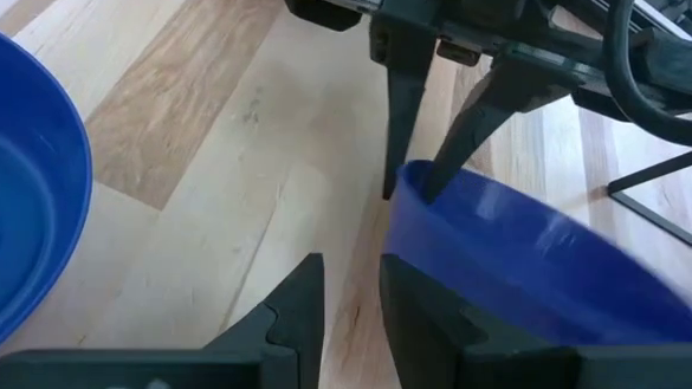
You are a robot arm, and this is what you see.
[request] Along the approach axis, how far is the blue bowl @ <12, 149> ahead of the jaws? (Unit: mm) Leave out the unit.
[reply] 41
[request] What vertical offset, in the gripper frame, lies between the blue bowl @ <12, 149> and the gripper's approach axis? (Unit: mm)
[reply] up by 24
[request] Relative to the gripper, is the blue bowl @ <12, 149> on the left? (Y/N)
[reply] Y
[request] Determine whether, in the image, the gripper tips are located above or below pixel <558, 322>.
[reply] above
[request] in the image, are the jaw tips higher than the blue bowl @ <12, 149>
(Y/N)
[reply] N
